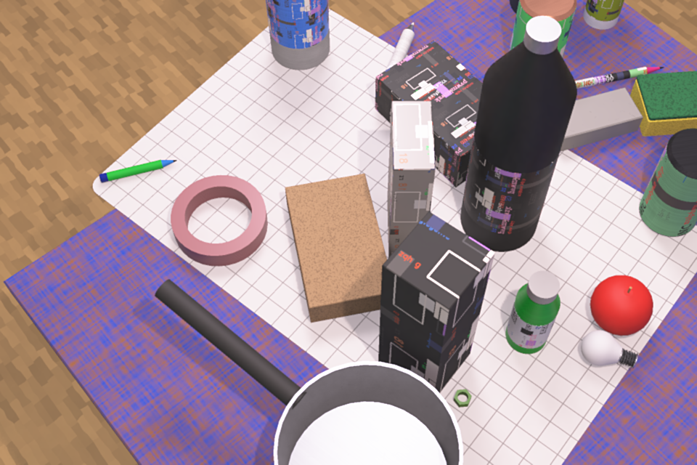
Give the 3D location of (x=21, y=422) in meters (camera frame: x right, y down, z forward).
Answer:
(-0.605, 0.351, 1.745)

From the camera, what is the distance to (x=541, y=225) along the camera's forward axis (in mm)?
1077

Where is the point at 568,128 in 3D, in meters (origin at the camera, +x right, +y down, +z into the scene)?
(0.260, -0.122, 1.111)

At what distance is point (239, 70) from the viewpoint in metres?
1.201

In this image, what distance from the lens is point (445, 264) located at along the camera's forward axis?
31.71 inches

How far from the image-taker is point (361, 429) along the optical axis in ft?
3.118

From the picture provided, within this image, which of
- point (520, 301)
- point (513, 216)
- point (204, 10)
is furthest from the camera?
point (204, 10)

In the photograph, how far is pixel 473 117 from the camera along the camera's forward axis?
3.543 feet

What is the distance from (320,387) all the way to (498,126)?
299 millimetres

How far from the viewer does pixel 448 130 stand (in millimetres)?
1071

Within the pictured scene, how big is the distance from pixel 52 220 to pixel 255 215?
3.434ft

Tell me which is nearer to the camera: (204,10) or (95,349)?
(95,349)

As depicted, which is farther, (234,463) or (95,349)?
(95,349)

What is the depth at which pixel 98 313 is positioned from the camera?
1.027m

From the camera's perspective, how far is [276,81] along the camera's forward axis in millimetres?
1191

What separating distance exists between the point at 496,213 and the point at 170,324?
0.369m

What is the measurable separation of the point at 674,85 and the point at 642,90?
0.131 ft
